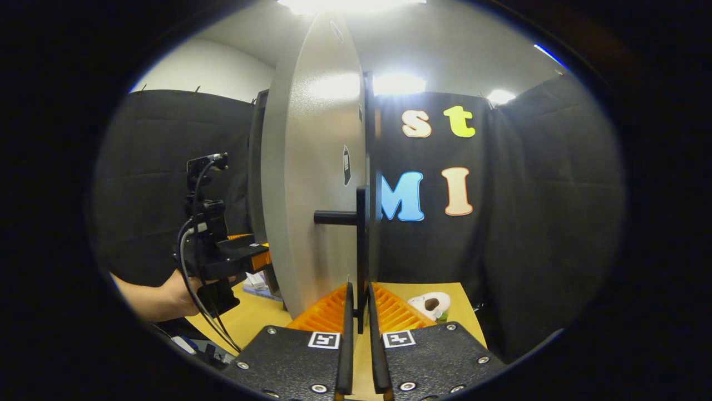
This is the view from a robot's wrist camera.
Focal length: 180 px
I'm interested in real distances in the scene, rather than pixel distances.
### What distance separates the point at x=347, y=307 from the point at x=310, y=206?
About 7.6 cm

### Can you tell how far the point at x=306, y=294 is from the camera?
About 9.6 cm

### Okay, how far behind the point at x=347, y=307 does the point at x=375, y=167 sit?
About 30.6 cm

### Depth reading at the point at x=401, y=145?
About 96.4 cm

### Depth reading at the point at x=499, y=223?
About 74.4 cm

